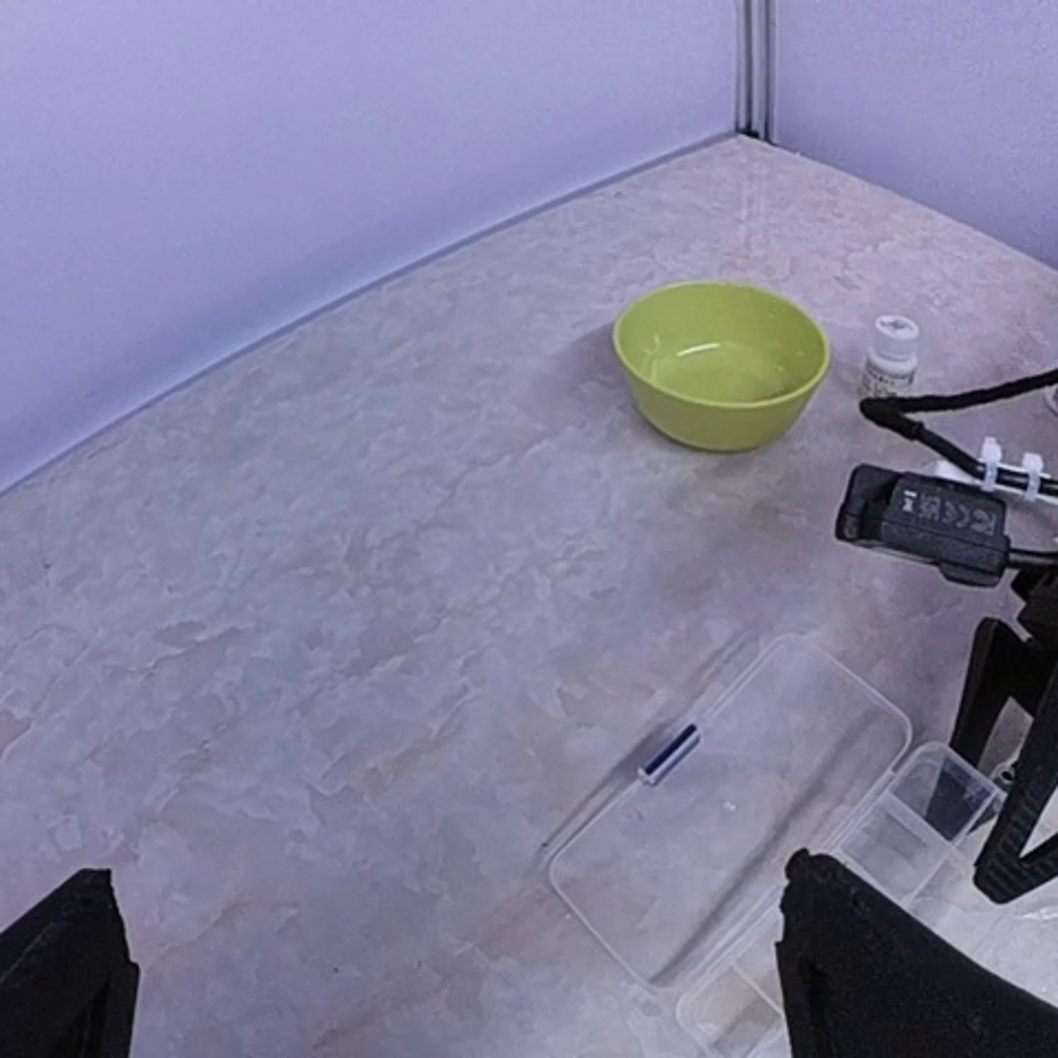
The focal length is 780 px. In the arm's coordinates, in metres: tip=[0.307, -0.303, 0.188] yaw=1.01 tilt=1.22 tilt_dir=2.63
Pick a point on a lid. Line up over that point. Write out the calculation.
Lid: at (684, 858)
Where the gripper would land: (529, 1043)
Error right in the picture: about 0.060 m
Error up in the picture: about 0.062 m
Picture right, in the arm's axes = (cos(yaw), sin(yaw)) = (cos(1.01), sin(1.01)) = (0.532, 0.847)
Picture up, in the arm's axes = (-sin(yaw), cos(yaw)) = (-0.847, 0.532)
Move = error right * picture right + error up * picture up = 0.060 * (0.532, 0.847) + 0.062 * (-0.847, 0.532) = (-0.021, 0.084) m
New position = tip + move = (0.307, -0.303) + (-0.021, 0.084) = (0.286, -0.219) m
Distance to move = sqrt((-0.021)^2 + 0.084^2) = 0.087 m
Lined up before the move (within 0.02 m)? 0.087 >= 0.02, so no
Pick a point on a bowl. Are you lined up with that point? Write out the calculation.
Bowl: at (721, 358)
Where the gripper would land: (529, 1043)
Error right in the picture: about 0.138 m
Error up in the picture: about 0.327 m
Picture right, in the arm's axes = (cos(yaw), sin(yaw)) = (cos(1.01), sin(1.01)) = (0.532, 0.847)
Picture up, in the arm's axes = (-sin(yaw), cos(yaw)) = (-0.847, 0.532)
Move = error right * picture right + error up * picture up = 0.138 * (0.532, 0.847) + 0.327 * (-0.847, 0.532) = (-0.204, 0.291) m
New position = tip + move = (0.307, -0.303) + (-0.204, 0.291) = (0.103, -0.012) m
Distance to move = sqrt((-0.204)^2 + 0.291^2) = 0.355 m
Lined up (within 0.02 m)? 0.355 >= 0.02, so no
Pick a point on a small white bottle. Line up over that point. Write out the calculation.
Small white bottle: at (893, 353)
Where the gripper would land: (529, 1043)
Error right in the picture: about 0.225 m
Error up in the picture: about 0.285 m
Picture right, in the arm's axes = (cos(yaw), sin(yaw)) = (cos(1.01), sin(1.01)) = (0.532, 0.847)
Picture up, in the arm's axes = (-sin(yaw), cos(yaw)) = (-0.847, 0.532)
Move = error right * picture right + error up * picture up = 0.225 * (0.532, 0.847) + 0.285 * (-0.847, 0.532) = (-0.122, 0.342) m
New position = tip + move = (0.307, -0.303) + (-0.122, 0.342) = (0.185, 0.039) m
Distance to move = sqrt((-0.122)^2 + 0.342^2) = 0.363 m
Lined up before the move (within 0.02 m)? 0.363 >= 0.02, so no
